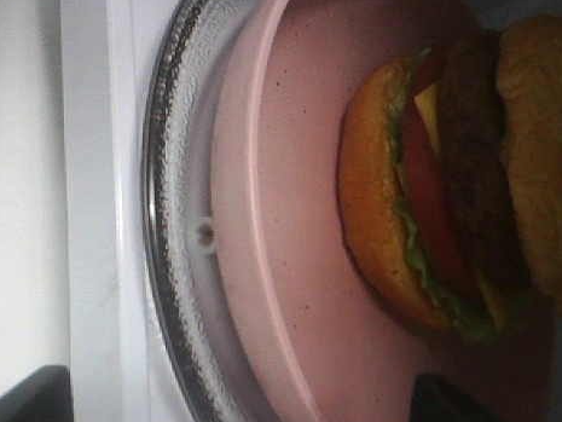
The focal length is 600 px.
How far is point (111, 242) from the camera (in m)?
0.164
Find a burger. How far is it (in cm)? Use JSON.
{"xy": [487, 148], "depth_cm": 18.2}
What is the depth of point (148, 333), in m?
0.163
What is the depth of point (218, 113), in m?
0.177
